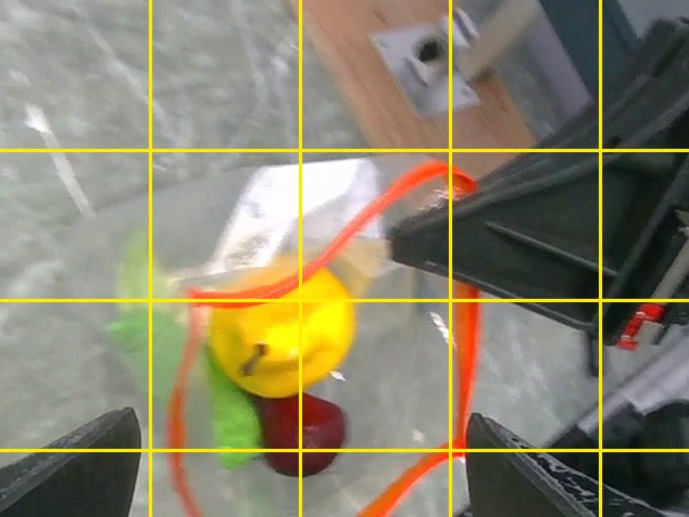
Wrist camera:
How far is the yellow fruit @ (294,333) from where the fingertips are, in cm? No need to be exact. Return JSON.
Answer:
{"answer_cm": 14}
